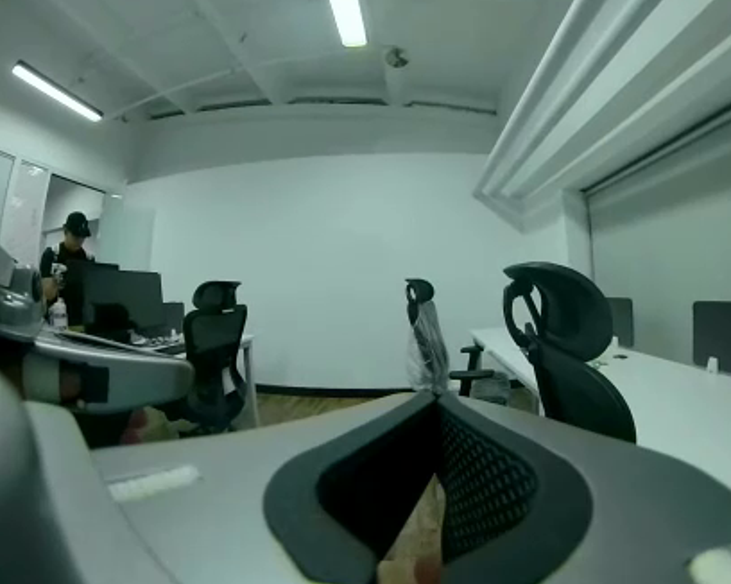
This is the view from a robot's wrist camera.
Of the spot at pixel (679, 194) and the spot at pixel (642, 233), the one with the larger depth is the spot at pixel (642, 233).
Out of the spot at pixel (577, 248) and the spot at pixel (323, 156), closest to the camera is the spot at pixel (577, 248).
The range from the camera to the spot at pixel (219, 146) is 12.0 feet.
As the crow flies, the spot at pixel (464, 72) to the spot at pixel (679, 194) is 9.3 feet.
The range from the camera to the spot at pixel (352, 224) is 10.6 feet.
